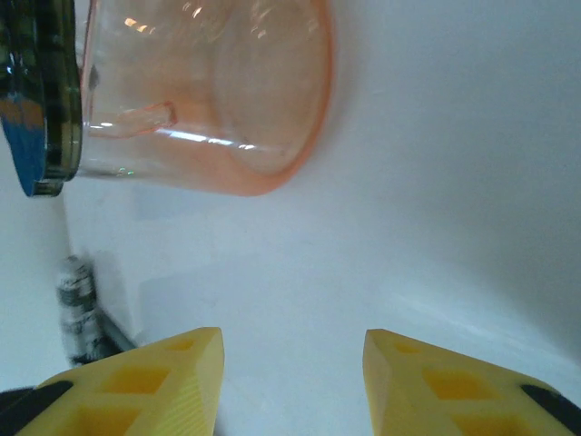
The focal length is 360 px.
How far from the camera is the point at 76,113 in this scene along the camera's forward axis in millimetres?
89

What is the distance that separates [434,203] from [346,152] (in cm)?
4.0

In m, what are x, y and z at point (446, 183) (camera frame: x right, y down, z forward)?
(0.050, -0.011, 0.112)

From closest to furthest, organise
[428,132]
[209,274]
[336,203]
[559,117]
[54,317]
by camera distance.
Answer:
[559,117] → [428,132] → [336,203] → [209,274] → [54,317]

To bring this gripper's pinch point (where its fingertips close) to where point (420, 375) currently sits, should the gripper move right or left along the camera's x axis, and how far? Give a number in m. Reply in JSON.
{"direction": "right", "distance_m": 0.024}

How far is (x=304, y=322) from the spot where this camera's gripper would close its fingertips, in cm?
7.9

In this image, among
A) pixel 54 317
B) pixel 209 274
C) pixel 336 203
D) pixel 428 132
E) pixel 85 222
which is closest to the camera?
pixel 428 132

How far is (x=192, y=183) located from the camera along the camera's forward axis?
0.756 feet

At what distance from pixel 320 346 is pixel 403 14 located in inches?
5.39

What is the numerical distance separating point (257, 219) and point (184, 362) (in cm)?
11.9

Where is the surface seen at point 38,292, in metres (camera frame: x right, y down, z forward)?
(-0.411, 0.123, 0.580)

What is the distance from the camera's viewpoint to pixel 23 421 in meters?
0.053

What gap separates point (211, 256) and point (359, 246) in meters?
0.117

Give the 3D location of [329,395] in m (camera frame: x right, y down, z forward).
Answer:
(0.019, 0.083, 0.165)

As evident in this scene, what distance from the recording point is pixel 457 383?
0.071m

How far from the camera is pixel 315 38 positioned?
139 mm

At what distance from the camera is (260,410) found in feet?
0.695

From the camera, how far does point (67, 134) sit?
0.298 ft

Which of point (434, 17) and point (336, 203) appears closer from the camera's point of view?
point (434, 17)

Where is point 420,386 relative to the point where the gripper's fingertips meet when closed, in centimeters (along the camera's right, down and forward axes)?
(2.2, -0.4, -3.1)

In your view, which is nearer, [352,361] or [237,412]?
[352,361]

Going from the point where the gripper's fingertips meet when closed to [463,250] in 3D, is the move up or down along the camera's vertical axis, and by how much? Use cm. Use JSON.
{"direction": "up", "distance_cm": 2.4}

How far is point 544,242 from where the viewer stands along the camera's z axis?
0.311 ft

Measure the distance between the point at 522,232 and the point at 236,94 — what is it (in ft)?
0.465

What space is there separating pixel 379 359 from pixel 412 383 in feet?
0.050

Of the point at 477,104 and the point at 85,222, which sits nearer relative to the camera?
the point at 477,104

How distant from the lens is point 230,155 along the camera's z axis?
194mm
